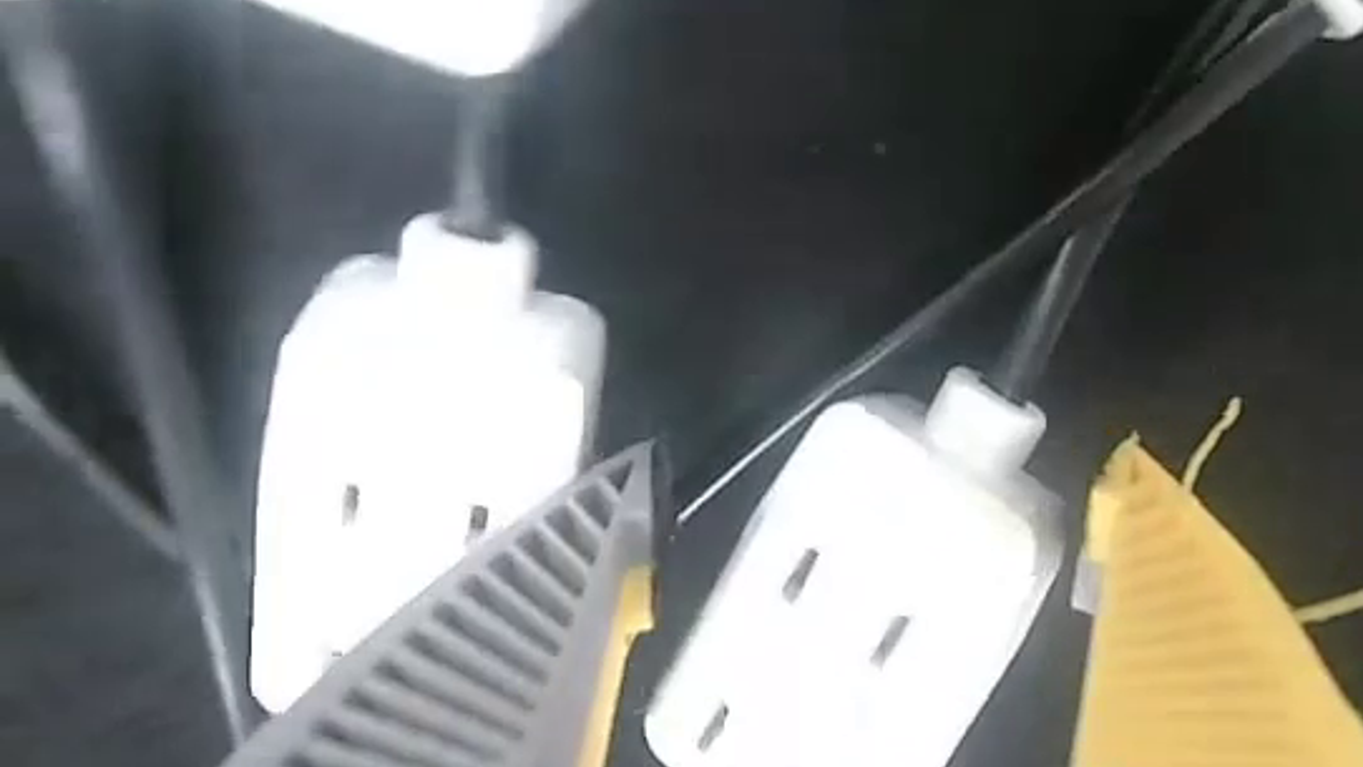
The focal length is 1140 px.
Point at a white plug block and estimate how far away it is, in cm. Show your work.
Position in the image: (881, 592)
Edge pixels: (741, 542), (987, 693)
Apparent size = √((987 - 741)² + (693 - 542)²) = 289 px
Real size ≈ 3.3 cm
Depth = focal length · real size / apparent size = 1140 · 3.3 / 289 = 13.0 cm
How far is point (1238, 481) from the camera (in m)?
0.15
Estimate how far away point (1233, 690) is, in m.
0.09
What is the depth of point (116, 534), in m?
0.14
